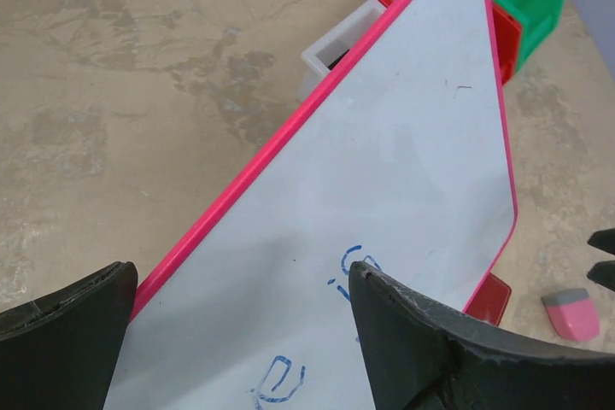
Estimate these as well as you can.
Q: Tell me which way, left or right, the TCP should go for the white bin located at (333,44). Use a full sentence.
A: In this image, the white bin located at (333,44) sits on the gripper's right.
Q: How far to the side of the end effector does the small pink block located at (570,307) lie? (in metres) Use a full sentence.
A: In the left-right direction, the small pink block located at (570,307) is displaced from the claw by 0.351m to the right.
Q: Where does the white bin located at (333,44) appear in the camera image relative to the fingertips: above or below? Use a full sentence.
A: The white bin located at (333,44) appears above the fingertips in the camera image.
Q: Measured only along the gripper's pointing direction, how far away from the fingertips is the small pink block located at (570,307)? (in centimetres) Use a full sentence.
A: The forward distance from the fingertips along the gripper's axis to the small pink block located at (570,307) is 10.8cm.
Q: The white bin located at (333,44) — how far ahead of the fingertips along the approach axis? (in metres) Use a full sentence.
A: The approach depth from the fingertips to the white bin located at (333,44) is about 0.292m.
